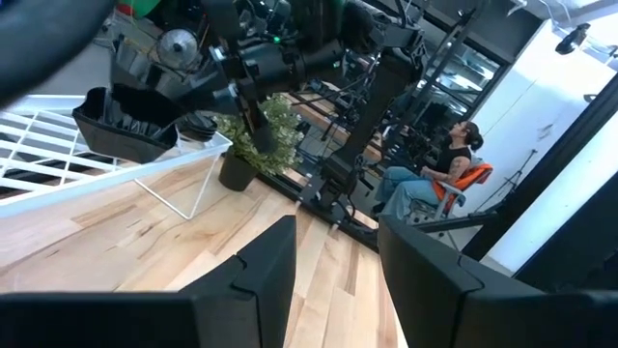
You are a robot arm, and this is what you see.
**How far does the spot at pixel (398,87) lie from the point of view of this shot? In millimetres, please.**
Roughly 622 millimetres from the viewpoint.

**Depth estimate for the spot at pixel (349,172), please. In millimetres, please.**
Approximately 719 millimetres.

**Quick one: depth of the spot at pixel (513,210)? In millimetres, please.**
Its depth is about 674 millimetres.

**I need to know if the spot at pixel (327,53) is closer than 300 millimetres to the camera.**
Nope.

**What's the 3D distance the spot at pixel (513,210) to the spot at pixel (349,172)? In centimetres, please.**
roughly 36 centimetres

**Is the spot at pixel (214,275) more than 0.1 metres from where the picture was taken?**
Nope.

